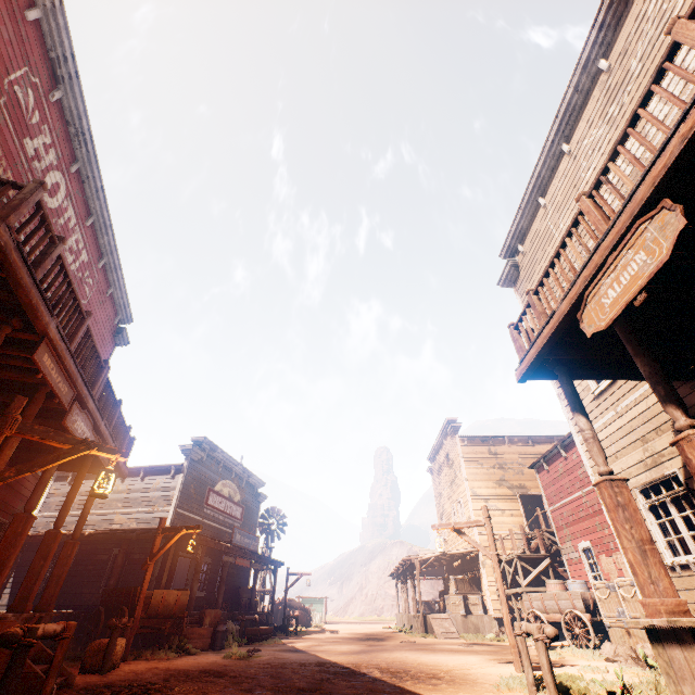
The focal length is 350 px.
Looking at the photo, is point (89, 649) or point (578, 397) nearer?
point (578, 397)

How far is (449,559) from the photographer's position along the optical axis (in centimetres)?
2327

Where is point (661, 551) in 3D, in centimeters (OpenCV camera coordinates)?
(659, 427, 729)

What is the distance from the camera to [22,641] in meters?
3.68

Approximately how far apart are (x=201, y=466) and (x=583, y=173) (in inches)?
838

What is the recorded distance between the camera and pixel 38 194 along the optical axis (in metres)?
4.91

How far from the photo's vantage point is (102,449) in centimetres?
525

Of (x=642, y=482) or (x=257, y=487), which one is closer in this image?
(x=642, y=482)

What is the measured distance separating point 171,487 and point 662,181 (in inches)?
814

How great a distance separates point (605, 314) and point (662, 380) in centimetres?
103

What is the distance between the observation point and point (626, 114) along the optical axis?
821 centimetres

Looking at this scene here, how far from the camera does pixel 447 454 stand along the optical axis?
27.5 m

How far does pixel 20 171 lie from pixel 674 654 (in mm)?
15184

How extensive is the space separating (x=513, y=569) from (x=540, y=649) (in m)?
15.6

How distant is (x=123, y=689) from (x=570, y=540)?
54.4 feet

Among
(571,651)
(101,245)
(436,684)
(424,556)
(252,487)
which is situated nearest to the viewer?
(436,684)

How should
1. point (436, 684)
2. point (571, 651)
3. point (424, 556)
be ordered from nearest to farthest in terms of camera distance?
point (436, 684) < point (571, 651) < point (424, 556)

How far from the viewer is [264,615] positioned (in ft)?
63.5

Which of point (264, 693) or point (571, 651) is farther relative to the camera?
point (571, 651)

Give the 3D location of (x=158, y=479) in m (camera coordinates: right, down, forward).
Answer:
(-9.88, 6.88, 18.11)

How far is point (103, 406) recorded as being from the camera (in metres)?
9.05

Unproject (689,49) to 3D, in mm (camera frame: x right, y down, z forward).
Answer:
(6546, -5713, 6660)

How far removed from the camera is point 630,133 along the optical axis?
4.19m
